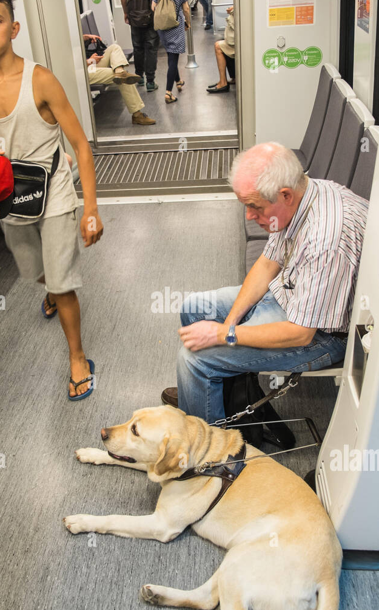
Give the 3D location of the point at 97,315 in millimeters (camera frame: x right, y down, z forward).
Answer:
(-676, 74, 4514)

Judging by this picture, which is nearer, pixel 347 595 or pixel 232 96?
pixel 347 595

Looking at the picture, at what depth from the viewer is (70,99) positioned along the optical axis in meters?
6.93

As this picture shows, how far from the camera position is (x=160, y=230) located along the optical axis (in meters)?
5.79

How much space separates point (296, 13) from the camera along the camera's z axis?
19.6 ft

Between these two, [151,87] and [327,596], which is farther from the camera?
[151,87]

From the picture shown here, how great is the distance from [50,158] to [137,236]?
91.3 inches

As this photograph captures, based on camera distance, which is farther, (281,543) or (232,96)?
(232,96)

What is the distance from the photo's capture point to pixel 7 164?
330cm

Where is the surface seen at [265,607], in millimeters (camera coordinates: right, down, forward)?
(273, 1088, 2176)

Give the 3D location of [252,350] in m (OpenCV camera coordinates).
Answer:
(0.28, 0.21, 2.78)

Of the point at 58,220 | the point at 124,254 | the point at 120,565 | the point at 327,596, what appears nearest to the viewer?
the point at 327,596

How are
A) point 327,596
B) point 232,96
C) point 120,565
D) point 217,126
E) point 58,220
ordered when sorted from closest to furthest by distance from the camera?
point 327,596
point 120,565
point 58,220
point 217,126
point 232,96

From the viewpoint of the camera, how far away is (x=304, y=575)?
217 centimetres

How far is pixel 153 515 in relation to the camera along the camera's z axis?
2622 millimetres

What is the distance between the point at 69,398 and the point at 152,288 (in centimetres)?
138

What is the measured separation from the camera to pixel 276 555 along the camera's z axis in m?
2.20

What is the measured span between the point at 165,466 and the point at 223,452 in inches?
12.5

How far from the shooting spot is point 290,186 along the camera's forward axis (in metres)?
2.57

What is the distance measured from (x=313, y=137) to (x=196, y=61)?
8.54 metres

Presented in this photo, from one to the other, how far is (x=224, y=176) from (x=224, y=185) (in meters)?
0.24

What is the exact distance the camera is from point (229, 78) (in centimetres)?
1061

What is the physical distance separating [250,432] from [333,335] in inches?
26.3
